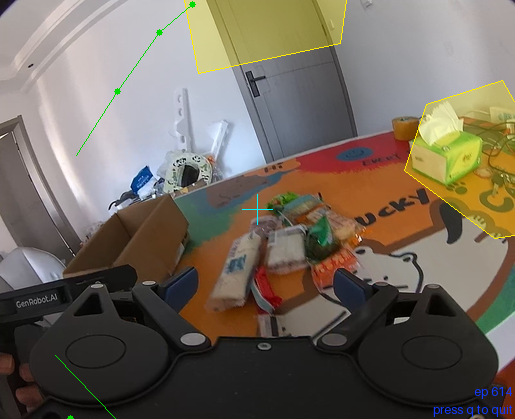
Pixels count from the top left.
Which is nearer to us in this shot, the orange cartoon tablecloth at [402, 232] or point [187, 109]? the orange cartoon tablecloth at [402, 232]
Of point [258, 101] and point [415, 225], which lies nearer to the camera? point [415, 225]
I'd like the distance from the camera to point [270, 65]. 170.8 cm
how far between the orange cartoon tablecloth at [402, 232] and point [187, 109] 198.5 cm
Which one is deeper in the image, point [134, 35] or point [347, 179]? point [134, 35]
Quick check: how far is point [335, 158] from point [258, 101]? 152.9 cm
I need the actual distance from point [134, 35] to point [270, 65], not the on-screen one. 127.6 cm
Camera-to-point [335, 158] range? 56.4 cm
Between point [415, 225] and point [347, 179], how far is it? 19.6 cm
